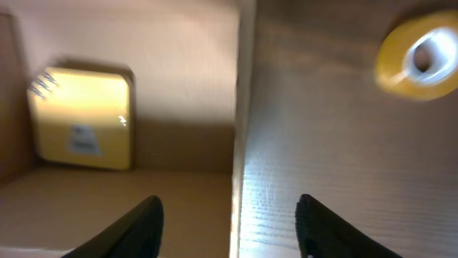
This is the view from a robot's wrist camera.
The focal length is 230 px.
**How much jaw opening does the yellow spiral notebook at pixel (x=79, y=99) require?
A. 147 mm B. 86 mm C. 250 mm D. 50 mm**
B

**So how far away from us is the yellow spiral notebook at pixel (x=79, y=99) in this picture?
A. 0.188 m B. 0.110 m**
A

